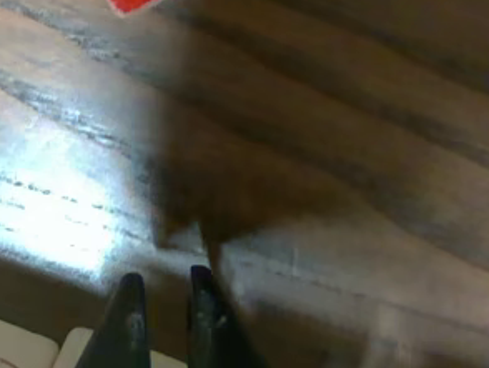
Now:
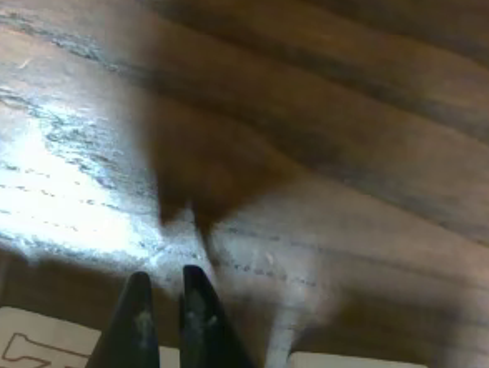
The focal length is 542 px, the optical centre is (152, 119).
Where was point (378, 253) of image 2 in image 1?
[464, 317]
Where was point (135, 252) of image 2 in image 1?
hidden
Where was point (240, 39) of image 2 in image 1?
[344, 94]
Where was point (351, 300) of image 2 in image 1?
[433, 364]
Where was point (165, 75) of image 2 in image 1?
[265, 125]
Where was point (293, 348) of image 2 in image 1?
out of view
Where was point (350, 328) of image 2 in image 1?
out of view
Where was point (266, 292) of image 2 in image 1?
[345, 349]
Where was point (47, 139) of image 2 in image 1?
[137, 180]
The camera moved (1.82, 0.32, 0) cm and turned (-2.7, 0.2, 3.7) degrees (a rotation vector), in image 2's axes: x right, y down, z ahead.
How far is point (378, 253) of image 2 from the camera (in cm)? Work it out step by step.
Match in image 1: (464, 317)
Lens distortion: small
With the camera's turn undone = (464, 317) rotated by (2.7, -0.2, -3.7) degrees = (468, 268)
Parallax in x = 468 - 378 = 90 px
Pixels from centre = 468 - 152 = 316 px
Depth = (focal length * move right - pixels from centre * move ahead) / parallax = (542 * 1.82 - 316 * 0) / 90 = (986.44 - 0) / 90 = 986.44 / 90 = 11.0 cm
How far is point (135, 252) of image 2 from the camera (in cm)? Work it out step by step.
Match in image 1: hidden, so can't triangulate
Estimated depth: about 11.2 cm
